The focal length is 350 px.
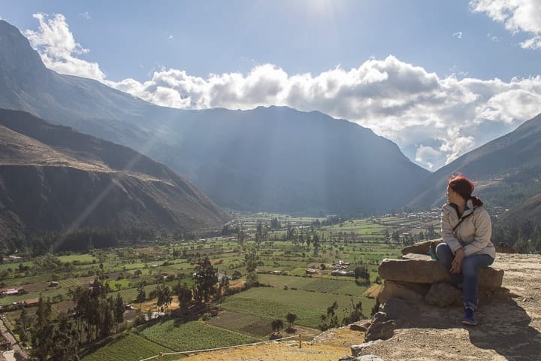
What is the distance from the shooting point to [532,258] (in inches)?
624

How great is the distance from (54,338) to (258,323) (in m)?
26.5

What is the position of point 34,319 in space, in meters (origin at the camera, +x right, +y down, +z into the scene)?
(-36.12, 21.26, 54.16)

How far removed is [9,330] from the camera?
51.7 meters

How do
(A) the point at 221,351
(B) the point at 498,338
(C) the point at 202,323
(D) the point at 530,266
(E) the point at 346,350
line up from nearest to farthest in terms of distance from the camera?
(B) the point at 498,338 < (D) the point at 530,266 < (E) the point at 346,350 < (A) the point at 221,351 < (C) the point at 202,323

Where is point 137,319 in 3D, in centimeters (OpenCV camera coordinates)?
(-2023, 2115, 5388)

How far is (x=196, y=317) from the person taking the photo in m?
56.1

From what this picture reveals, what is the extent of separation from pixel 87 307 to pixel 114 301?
12.7 m

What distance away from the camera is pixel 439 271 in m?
9.95

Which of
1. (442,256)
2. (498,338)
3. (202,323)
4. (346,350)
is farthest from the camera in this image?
(202,323)

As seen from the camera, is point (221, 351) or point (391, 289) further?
point (221, 351)

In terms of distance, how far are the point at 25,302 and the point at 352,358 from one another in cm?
7523

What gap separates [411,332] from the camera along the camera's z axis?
863cm

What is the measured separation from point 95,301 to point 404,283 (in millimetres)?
49241

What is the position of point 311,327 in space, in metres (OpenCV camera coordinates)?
(5.84, 20.94, 50.34)

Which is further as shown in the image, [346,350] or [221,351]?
[221,351]

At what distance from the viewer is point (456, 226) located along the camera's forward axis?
9102mm

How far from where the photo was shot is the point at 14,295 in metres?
70.0

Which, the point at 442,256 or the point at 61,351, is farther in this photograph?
the point at 61,351

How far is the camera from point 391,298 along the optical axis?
10.5 meters

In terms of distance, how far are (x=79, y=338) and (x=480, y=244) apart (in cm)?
5447

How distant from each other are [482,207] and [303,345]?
41.7ft

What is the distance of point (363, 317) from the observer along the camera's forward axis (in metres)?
50.4
